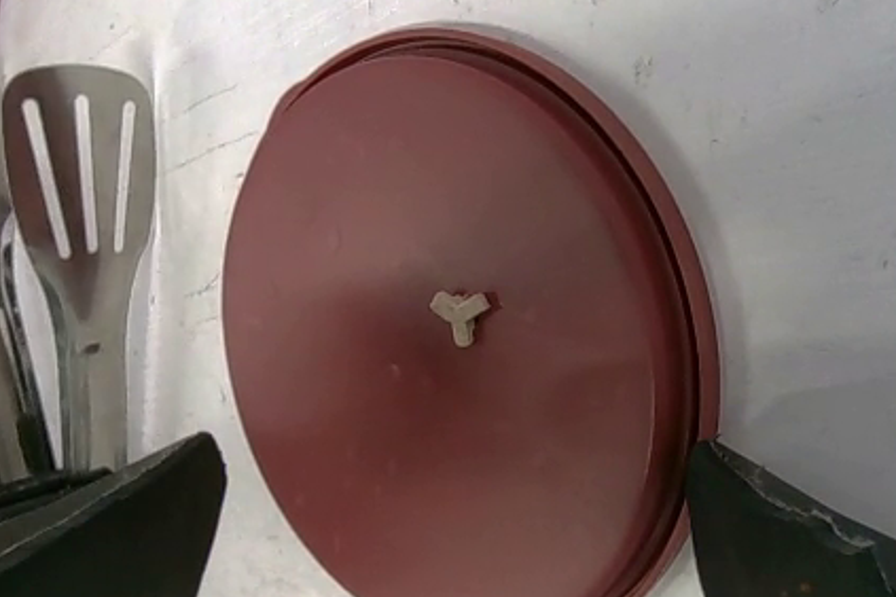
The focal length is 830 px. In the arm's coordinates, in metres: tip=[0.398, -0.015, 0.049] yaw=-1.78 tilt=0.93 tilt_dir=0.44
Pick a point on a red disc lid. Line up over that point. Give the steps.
Red disc lid: at (471, 348)
Spot straight below the gripper: (528, 432)
Offset right in the picture ~ -0.014 m
Offset up in the picture ~ 0.015 m
Picture right, in the arm's axes = (cos(yaw), sin(yaw)) = (cos(-1.78), sin(-1.78)) = (-0.208, -0.978)
Picture up, in the arm's axes = (-sin(yaw), cos(yaw)) = (0.978, -0.208)
Move = offset right * picture right + offset up * picture up = -0.014 * (-0.208, -0.978) + 0.015 * (0.978, -0.208) = (0.018, 0.011) m
New position = tip + move = (0.398, -0.015) + (0.018, 0.011) = (0.416, -0.004) m
Length of the move = sqrt(0.018**2 + 0.011**2) = 0.021 m
Lined up before moving (within 0.02 m)? 0.021 >= 0.02, so no
